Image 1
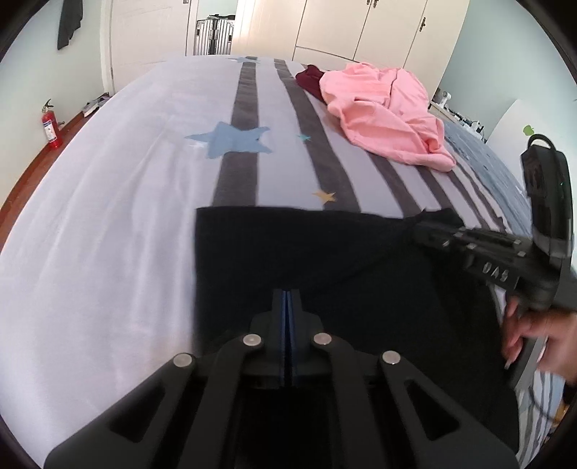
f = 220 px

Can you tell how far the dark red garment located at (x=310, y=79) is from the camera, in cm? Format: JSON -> {"estimate_cm": 41.7}
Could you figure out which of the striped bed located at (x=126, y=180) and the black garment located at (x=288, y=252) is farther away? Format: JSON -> {"estimate": "striped bed"}
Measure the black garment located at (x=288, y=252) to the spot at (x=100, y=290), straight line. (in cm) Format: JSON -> {"estimate_cm": 14.7}
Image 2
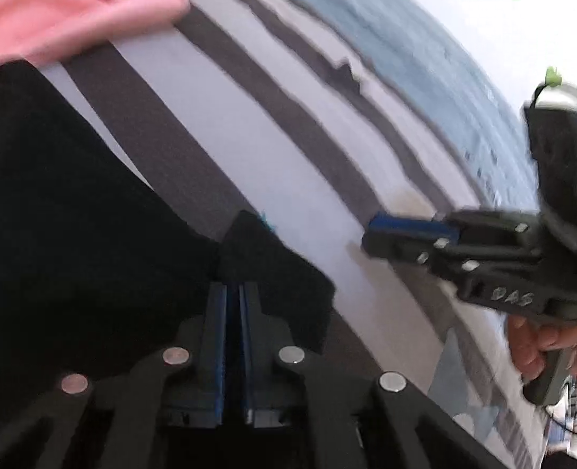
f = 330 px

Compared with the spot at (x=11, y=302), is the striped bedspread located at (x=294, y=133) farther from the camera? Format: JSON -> {"estimate": true}
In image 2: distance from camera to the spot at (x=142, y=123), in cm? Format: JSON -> {"estimate_cm": 15.7}
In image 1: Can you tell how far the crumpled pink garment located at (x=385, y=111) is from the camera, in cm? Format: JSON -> {"estimate_cm": 28.6}
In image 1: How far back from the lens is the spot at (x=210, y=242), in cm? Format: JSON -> {"estimate_cm": 16.2}
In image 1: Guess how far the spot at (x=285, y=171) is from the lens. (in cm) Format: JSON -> {"estimate_cm": 23.3}
